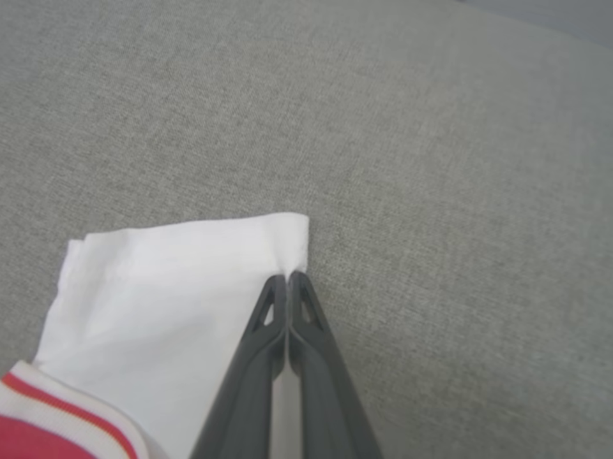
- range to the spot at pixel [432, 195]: 4.7 inches
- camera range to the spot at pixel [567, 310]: 4.1 inches
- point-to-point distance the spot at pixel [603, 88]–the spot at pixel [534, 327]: 4.0 inches
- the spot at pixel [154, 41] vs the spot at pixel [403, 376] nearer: the spot at pixel [403, 376]
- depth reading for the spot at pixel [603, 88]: 5.2 inches
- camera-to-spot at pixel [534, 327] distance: 4.1 inches
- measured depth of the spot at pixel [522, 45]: 5.6 inches
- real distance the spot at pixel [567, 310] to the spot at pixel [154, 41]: 8.0 inches
